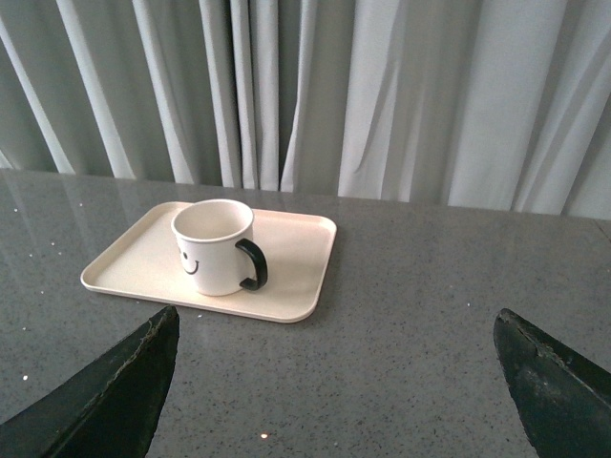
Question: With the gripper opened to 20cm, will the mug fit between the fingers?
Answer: Yes.

